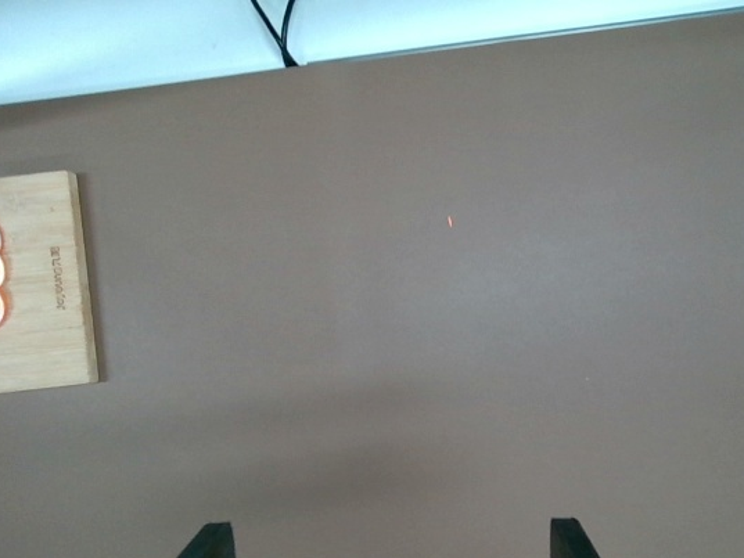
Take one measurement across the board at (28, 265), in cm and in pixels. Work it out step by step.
True span: about 23.4 cm
Edges: (20, 176), (40, 388)
Apparent span = sqrt((40 - 20)^2 + (388 - 176)^2) = 213 px
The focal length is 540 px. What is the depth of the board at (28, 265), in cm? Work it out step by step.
Distance = focal length * true span / apparent span = 540 * 23.4 / 213 = 59.3 cm
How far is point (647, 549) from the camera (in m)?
0.587
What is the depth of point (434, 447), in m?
0.592
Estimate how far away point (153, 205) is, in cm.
59.6
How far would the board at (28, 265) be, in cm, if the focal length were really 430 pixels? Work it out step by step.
Distance = focal length * true span / apparent span = 430 * 23.4 / 213 = 47.2 cm
